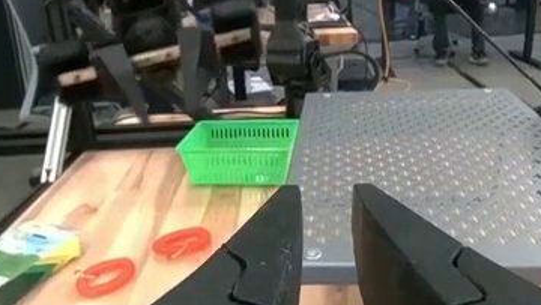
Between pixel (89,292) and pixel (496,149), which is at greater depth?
Pixel (89,292)

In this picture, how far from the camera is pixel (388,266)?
Roughly 3.2 inches

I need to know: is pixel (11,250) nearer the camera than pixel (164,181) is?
Yes

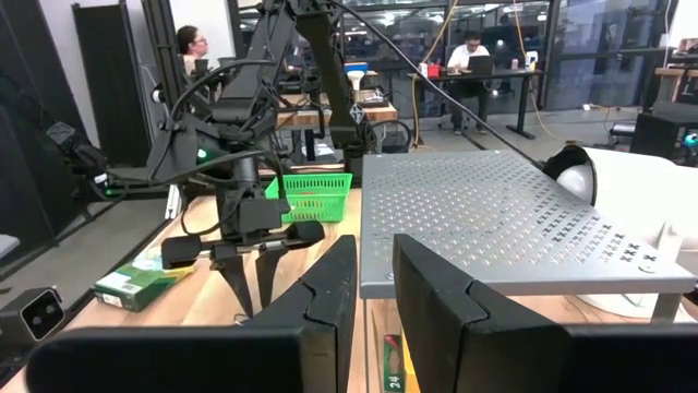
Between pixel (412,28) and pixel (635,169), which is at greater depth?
Pixel (412,28)

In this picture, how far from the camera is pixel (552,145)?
Roughly 132.5 inches

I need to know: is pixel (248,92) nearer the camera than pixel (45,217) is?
Yes

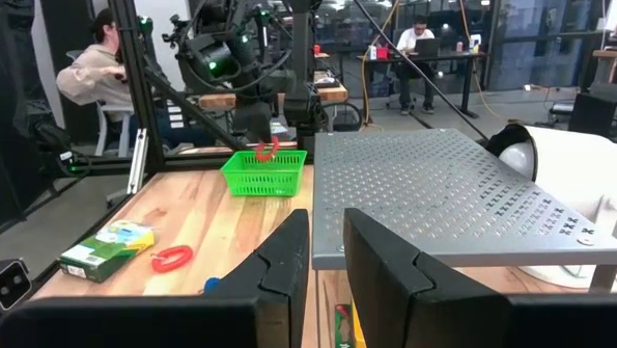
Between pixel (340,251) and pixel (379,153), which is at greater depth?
Pixel (379,153)

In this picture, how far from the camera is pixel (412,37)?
Roughly 138.5 inches

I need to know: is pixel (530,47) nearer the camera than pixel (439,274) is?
No

